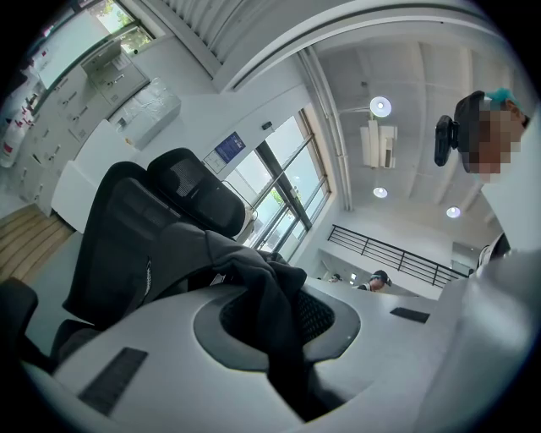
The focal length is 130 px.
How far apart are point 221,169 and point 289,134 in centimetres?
213.1

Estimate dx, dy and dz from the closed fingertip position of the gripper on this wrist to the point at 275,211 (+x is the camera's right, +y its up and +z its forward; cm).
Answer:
(7.4, 10.5, 317.6)

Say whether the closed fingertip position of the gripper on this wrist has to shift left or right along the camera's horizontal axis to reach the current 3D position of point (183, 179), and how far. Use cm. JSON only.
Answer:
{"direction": "left", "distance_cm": 28.6}

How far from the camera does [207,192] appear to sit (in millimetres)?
424

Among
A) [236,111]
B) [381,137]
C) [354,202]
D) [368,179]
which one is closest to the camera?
[236,111]

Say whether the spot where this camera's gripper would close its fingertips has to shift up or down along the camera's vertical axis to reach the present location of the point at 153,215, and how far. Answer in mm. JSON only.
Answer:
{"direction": "up", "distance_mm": 47}

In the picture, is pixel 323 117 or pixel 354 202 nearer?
pixel 323 117

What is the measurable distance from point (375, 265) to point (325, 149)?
4471mm

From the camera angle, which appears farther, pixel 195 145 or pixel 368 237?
pixel 368 237

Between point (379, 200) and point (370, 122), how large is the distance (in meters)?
3.774

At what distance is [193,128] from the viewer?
1360mm

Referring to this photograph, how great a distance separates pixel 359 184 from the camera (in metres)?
4.848

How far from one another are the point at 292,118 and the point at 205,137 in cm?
238.6

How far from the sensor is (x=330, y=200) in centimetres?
493.3

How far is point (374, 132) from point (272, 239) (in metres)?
4.250

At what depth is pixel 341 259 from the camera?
14.908ft

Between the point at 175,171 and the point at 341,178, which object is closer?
the point at 175,171

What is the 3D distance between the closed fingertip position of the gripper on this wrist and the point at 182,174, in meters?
0.404

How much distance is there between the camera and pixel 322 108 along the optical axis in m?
2.683

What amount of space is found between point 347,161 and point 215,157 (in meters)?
4.062

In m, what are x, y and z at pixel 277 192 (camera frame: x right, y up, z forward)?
(0.143, 0.518, 3.163)

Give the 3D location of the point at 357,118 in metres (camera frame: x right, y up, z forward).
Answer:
(2.451, 2.717, 2.762)

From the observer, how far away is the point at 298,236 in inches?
173.43

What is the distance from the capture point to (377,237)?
13.797 ft

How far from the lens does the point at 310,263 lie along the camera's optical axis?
493.5 centimetres

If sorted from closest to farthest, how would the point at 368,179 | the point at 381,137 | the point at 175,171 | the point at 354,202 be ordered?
the point at 175,171 → the point at 381,137 → the point at 368,179 → the point at 354,202

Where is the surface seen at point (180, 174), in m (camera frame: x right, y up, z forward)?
(-0.280, 0.118, 0.333)
